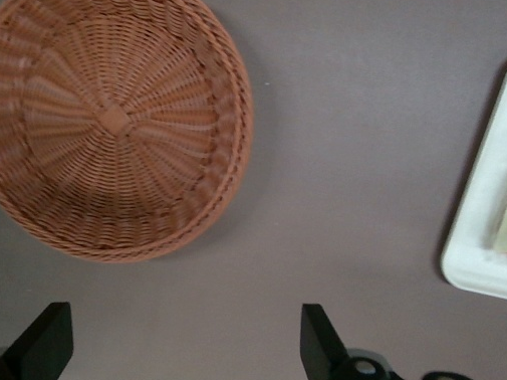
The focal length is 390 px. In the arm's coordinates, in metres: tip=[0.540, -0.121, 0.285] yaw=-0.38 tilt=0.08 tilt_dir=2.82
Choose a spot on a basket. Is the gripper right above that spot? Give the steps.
Basket: pixel (107, 92)
Going straight down, the gripper lands at: (223, 197)
Error right in the image ~ -0.126 m
Error up in the image ~ 0.105 m
Image right, in the arm's axes = (cos(yaw), sin(yaw)) = (cos(-0.38), sin(-0.38)) = (0.929, -0.371)
Image up, in the arm's axes = (-sin(yaw), cos(yaw)) = (0.371, 0.929)
Move = error right * image right + error up * image up = -0.126 * (0.929, -0.371) + 0.105 * (0.371, 0.929) = (-0.078, 0.144) m
Target = tip + move = (0.540, -0.121) + (-0.078, 0.144) = (0.462, 0.023) m
Length of the move = sqrt((-0.078)**2 + 0.144**2) = 0.164 m
Lined up (within 0.02 m)? 0.164 >= 0.02, so no
